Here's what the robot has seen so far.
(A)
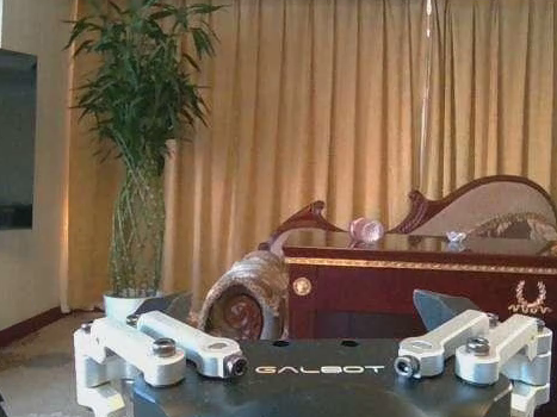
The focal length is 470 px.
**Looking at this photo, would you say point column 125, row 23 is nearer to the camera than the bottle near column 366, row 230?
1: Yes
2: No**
2: No

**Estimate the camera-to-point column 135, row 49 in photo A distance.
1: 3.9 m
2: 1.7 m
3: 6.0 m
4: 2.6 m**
4: 2.6 m

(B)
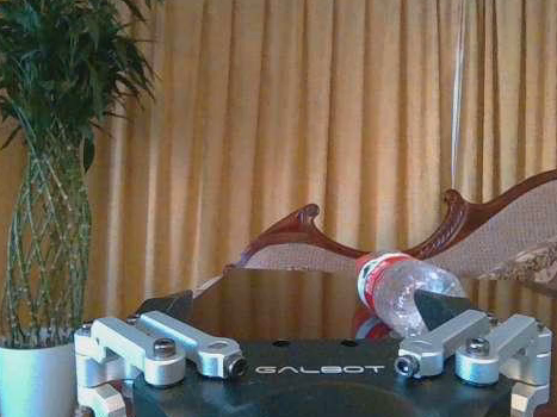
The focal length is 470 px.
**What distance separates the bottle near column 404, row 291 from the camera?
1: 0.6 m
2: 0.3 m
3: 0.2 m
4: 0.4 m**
4: 0.4 m

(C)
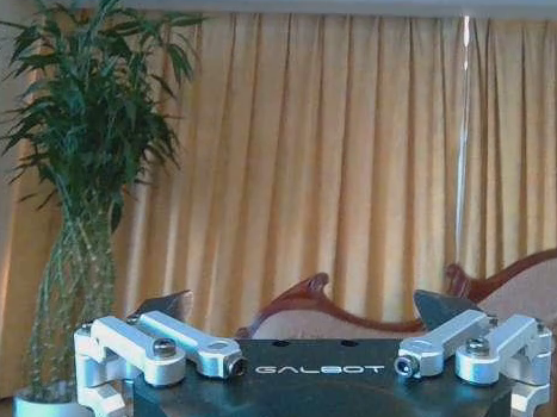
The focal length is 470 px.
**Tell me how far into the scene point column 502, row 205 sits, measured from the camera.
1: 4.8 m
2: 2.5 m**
2: 2.5 m

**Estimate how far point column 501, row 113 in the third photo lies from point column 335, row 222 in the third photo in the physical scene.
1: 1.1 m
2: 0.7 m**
1: 1.1 m

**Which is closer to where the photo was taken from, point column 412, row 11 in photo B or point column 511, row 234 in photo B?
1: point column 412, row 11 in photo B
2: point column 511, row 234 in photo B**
2: point column 511, row 234 in photo B

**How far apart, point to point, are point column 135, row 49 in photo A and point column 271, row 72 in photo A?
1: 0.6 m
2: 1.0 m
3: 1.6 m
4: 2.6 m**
2: 1.0 m

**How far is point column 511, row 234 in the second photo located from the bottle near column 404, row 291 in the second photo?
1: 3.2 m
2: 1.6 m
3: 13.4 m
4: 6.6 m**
2: 1.6 m

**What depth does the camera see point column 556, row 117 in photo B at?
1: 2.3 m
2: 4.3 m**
1: 2.3 m

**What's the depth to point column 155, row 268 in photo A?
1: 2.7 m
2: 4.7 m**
1: 2.7 m

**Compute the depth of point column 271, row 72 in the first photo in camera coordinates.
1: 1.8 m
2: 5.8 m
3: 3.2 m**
3: 3.2 m

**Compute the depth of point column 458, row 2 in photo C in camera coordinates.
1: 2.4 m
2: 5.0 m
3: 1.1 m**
1: 2.4 m

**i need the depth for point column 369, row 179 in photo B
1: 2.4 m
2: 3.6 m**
1: 2.4 m

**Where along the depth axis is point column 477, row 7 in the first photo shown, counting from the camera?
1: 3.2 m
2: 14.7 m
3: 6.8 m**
1: 3.2 m

